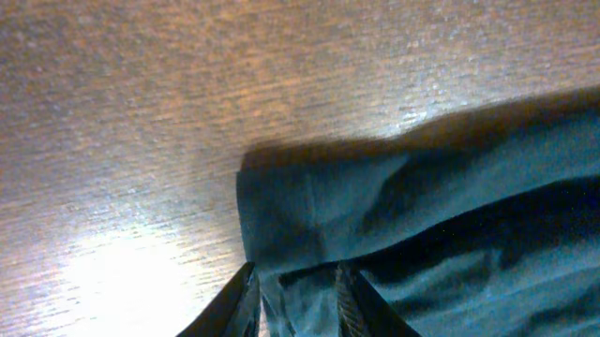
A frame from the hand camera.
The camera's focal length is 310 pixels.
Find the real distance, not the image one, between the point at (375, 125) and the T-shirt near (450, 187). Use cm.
3.3 cm or so.
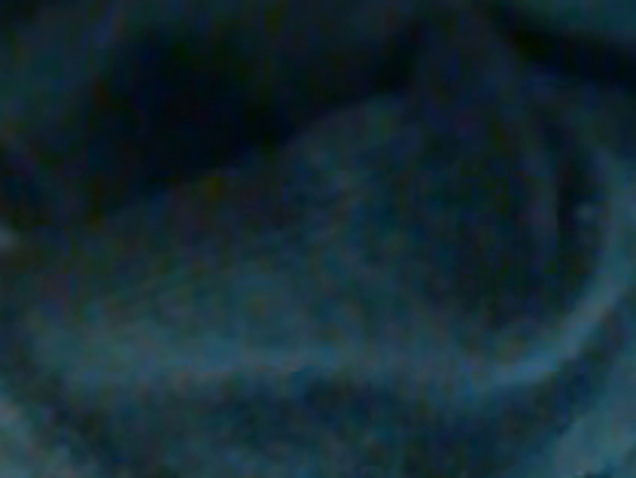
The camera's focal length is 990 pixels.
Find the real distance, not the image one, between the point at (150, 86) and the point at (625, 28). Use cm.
4.4 cm or so.
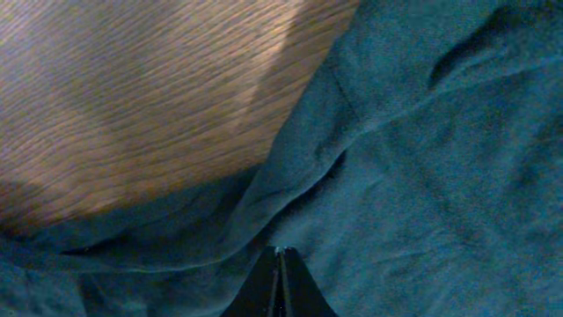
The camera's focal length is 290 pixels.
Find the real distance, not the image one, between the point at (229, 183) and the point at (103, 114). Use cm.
8.0 cm or so.
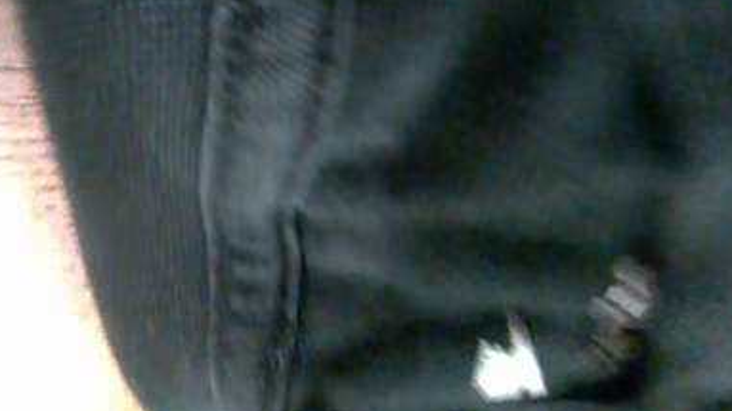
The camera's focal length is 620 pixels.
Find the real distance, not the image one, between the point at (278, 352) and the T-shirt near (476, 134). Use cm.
5.4 cm or so.
